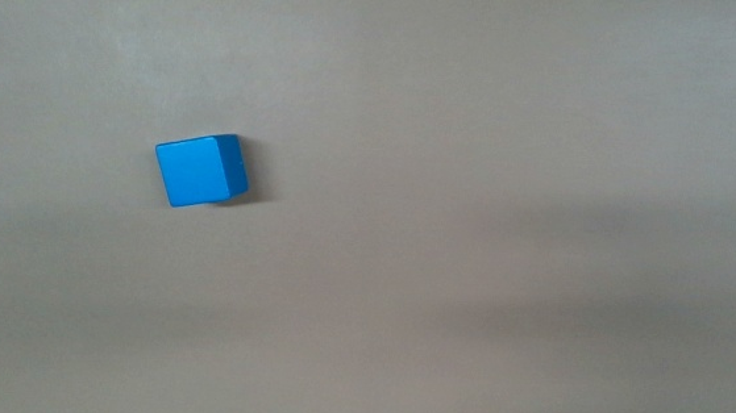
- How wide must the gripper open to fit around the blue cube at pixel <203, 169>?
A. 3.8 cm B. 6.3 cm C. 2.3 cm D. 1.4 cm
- B
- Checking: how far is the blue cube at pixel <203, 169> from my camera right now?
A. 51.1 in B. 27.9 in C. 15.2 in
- C
